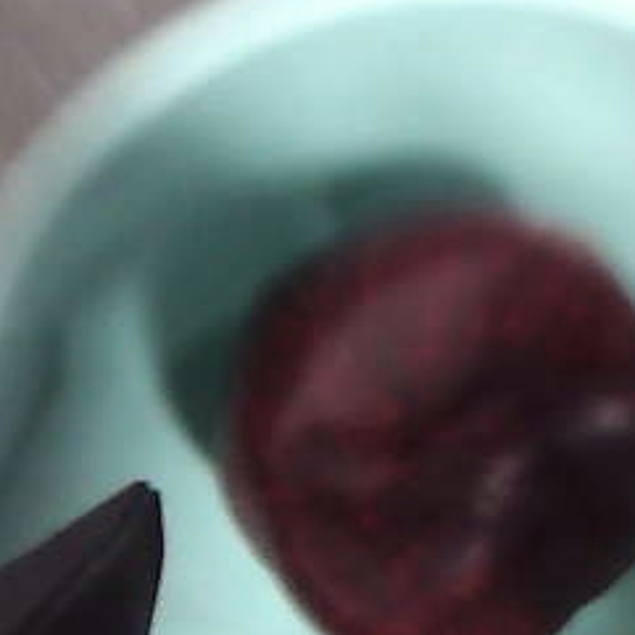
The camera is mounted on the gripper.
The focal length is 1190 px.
(1) What width must the gripper clear to close on the red apple near (446, 459)? Tell me briefly.
Solution: Measured across, the red apple near (446, 459) comes to 5.1 cm.
(2) In this picture, how far from the camera is the red apple near (446, 459)? Tell me briefly.
Solution: Relative to the camera, the red apple near (446, 459) sits at a depth of 13.2 cm.
